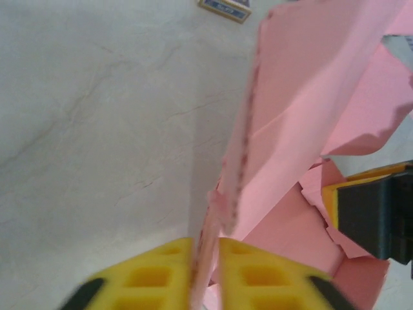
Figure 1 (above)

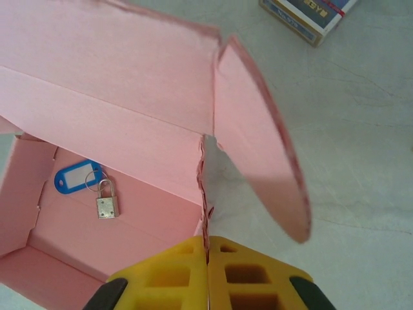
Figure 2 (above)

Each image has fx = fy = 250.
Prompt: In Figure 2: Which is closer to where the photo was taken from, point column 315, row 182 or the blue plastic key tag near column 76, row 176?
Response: Point column 315, row 182

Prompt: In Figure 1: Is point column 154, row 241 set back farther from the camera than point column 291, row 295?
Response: Yes

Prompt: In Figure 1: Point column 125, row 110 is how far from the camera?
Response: 0.197 m

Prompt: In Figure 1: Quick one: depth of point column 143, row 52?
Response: 0.219 m

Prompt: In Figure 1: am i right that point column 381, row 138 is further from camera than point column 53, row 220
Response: Yes

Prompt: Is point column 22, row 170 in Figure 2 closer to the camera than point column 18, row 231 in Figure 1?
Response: No

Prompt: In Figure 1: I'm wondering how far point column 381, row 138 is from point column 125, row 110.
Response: 0.192 m

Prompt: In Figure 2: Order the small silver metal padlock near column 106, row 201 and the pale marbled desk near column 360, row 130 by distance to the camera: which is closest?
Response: The pale marbled desk

